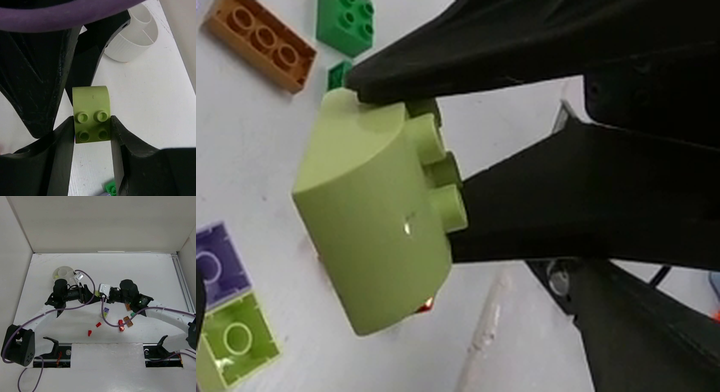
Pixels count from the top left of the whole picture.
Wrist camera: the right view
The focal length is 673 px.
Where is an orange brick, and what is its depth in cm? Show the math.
Pixel: (256, 37)
Endpoints: (215, 1), (308, 76)
Span in the image = sqrt((308 - 215)^2 + (76 - 1)^2) = 119 px
True span ≈ 6.7 cm
Depth = focal length * true span / span in the image = 673 * 6.7 / 119 = 37.9 cm
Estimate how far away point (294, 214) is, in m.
0.37
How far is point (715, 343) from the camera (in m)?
0.09
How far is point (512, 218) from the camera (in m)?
0.15
